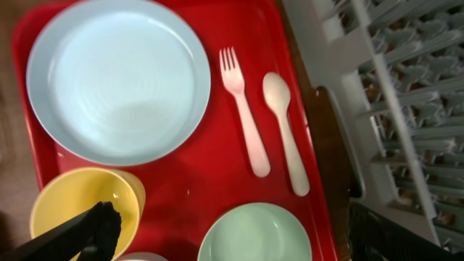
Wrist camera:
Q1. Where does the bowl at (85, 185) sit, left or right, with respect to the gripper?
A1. Left.

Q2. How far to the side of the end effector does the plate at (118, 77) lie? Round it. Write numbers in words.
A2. Thirteen centimetres left.

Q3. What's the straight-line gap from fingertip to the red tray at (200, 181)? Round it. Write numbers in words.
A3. Eighteen centimetres.

